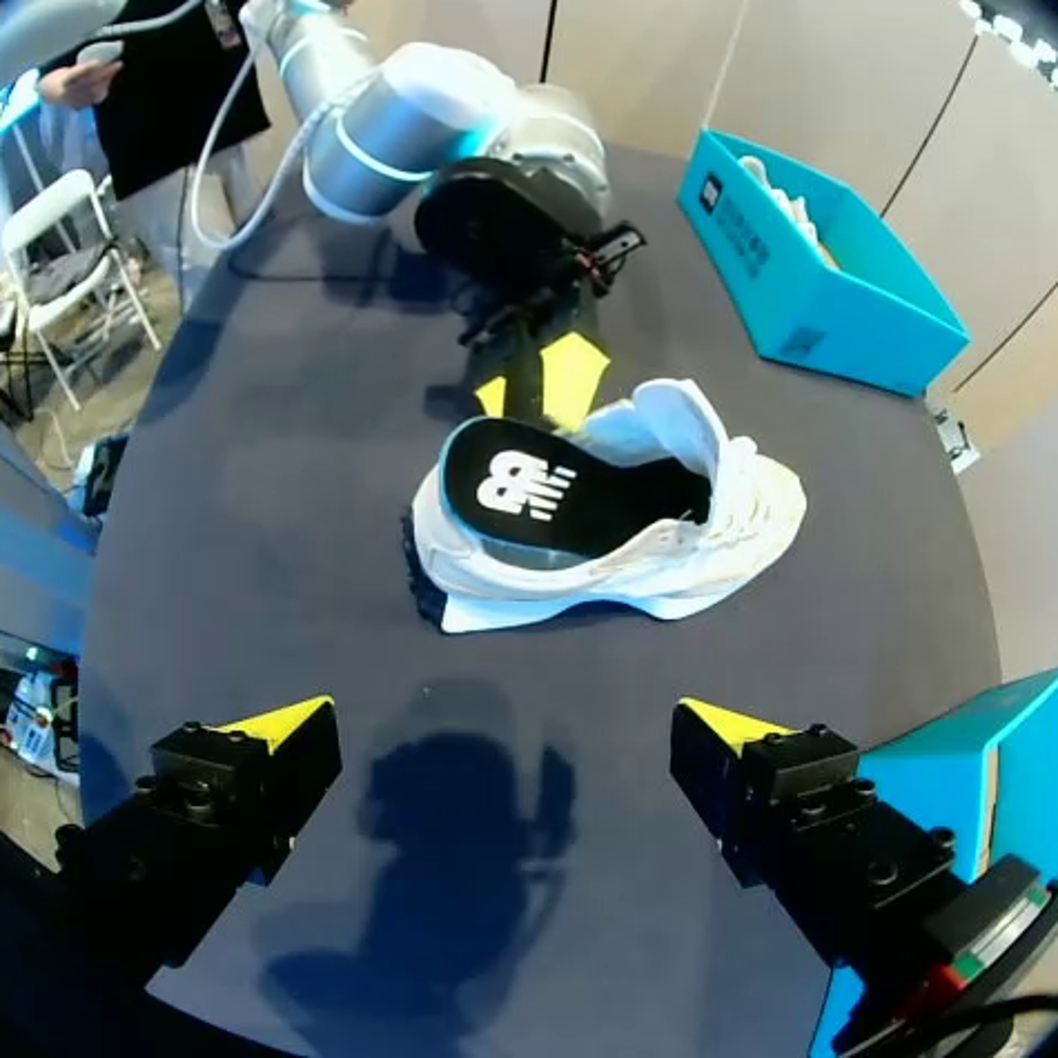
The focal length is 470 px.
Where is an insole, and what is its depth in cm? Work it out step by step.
Position in the image: (517, 484)
Endpoints: (561, 548), (584, 450)
Span in pixels = √((584 - 561)² + (548 - 450)²) = 101 px
Real span ≈ 4.7 cm
Distance = focal length · real span / span in pixels = 470 · 4.7 / 101 = 21.9 cm
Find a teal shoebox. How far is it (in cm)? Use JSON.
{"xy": [869, 321], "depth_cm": 34.9}
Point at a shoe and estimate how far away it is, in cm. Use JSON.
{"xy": [658, 479], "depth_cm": 24.8}
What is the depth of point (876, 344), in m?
0.376
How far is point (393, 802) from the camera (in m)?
0.259
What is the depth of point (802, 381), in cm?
42.6
